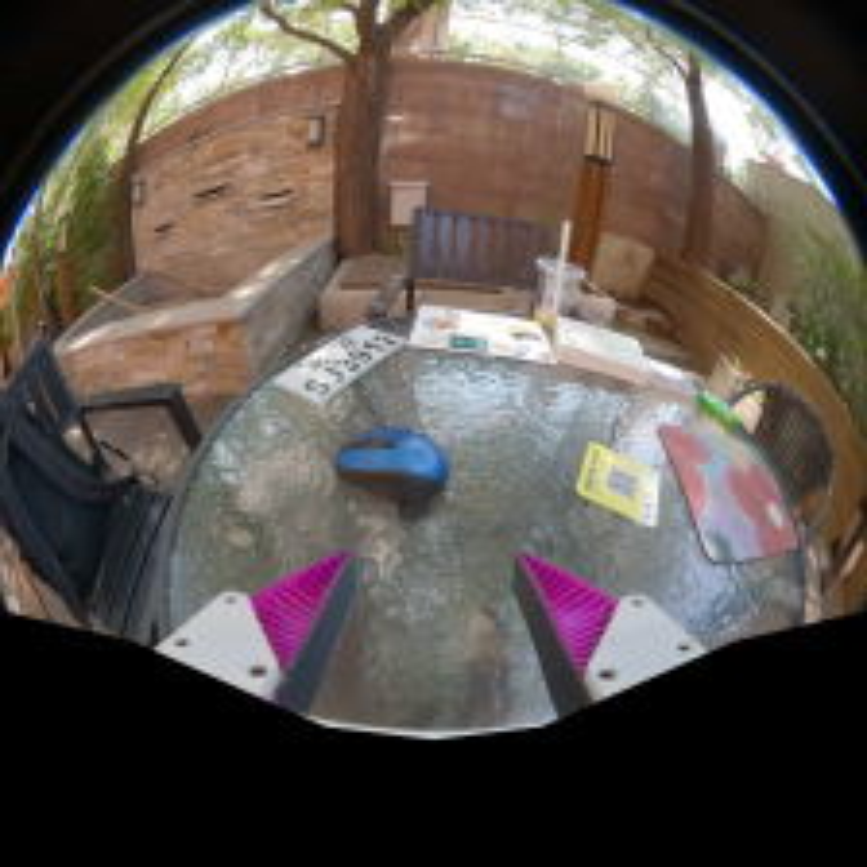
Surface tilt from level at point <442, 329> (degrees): 1°
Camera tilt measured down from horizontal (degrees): 42°
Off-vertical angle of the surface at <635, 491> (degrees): 89°
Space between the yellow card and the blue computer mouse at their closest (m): 0.123 metres
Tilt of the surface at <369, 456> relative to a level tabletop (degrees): 27°
